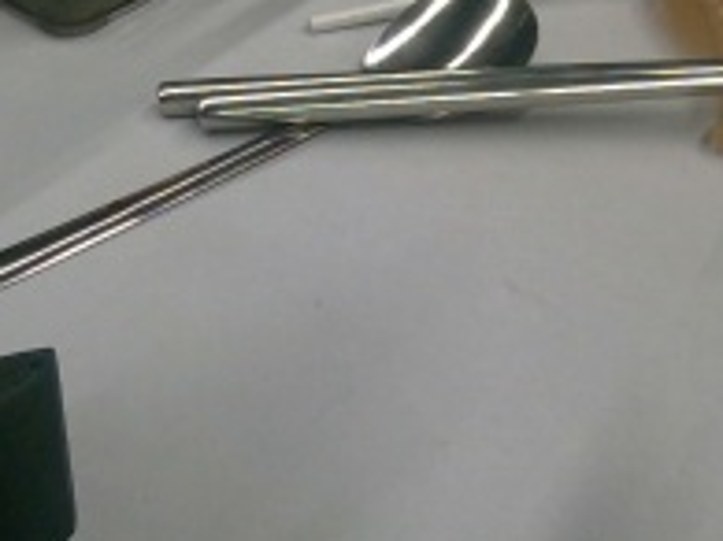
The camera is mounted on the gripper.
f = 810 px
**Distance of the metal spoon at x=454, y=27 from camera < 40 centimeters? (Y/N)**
Y.

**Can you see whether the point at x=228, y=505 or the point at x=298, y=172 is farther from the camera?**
The point at x=298, y=172.

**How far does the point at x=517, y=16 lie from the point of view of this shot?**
21.2 centimeters.

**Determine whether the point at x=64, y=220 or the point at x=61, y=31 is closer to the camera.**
The point at x=64, y=220.

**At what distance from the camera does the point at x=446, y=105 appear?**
20.2 centimeters.

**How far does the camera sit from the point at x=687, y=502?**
14.5 centimeters.

